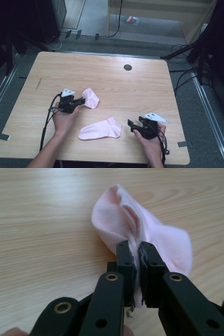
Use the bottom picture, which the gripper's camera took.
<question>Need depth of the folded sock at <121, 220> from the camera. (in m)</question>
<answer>Looks like 0.118 metres.</answer>
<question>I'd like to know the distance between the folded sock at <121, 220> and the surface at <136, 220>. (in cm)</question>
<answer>~1.2 centimetres</answer>
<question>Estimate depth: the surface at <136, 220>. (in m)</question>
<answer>Somewhere near 0.113 metres.</answer>
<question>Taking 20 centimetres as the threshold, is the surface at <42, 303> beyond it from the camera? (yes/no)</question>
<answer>no</answer>
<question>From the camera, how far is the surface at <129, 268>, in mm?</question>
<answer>Depth: 74 millimetres.</answer>
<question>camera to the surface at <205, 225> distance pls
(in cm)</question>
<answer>19.3 centimetres.</answer>
